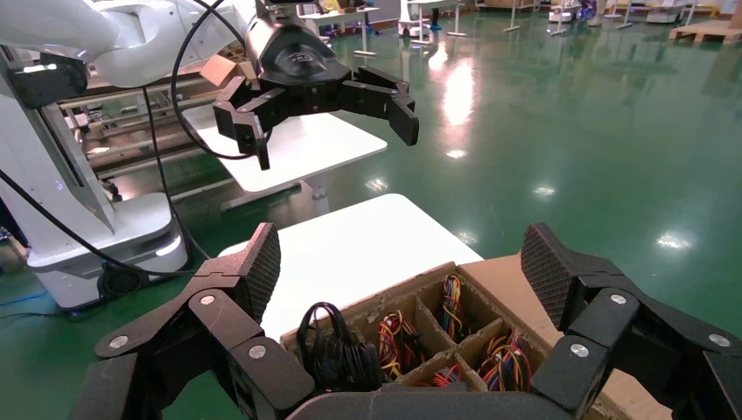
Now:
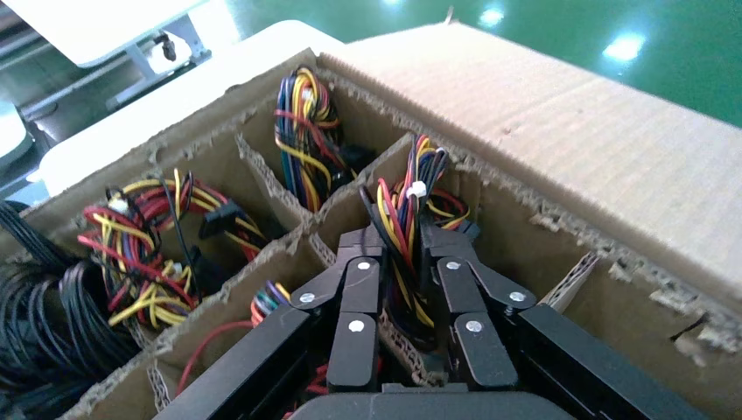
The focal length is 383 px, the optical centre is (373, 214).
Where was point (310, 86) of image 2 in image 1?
[458, 285]
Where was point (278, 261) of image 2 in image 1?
[442, 360]
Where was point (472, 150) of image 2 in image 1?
[527, 332]
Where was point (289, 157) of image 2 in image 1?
[448, 315]
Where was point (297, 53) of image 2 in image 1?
[447, 263]
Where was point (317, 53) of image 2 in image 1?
[456, 265]
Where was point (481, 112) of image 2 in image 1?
[532, 315]
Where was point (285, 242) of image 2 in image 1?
[445, 353]
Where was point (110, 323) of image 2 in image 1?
[382, 368]
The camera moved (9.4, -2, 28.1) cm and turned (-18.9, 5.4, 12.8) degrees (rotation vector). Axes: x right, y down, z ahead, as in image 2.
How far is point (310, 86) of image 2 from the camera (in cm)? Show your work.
Same point in image 1: (458, 285)
Lens distortion: small
Without the rotation = (458, 285) rotated by (18.9, -5.4, -12.8) degrees = (420, 142)
Shift in x = 420 − 310 = 110 px
Pixels from centre = 420 − 373 = 47 px
Depth = (focal length × move right − pixels from centre × move ahead) ÷ shift = (383 × 9.4 − 47 × 28.1) ÷ 110 = (3600.2 − 1320.7) ÷ 110 = 2279.5 ÷ 110 = 20.7 cm
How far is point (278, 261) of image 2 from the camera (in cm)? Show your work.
Same point in image 1: (442, 360)
Lens distortion: small
Without the rotation = (442, 360) rotated by (18.9, -5.4, -12.8) degrees = (417, 214)
Shift in x = 417 − 278 = 139 px
Pixels from centre = 417 − 373 = 44 px
Depth = (focal length × move right − pixels from centre × move ahead) ÷ shift = (383 × 9.4 − 44 × 28.1) ÷ 139 = (3600.2 − 1236.4) ÷ 139 = 2363.8 ÷ 139 = 17.0 cm
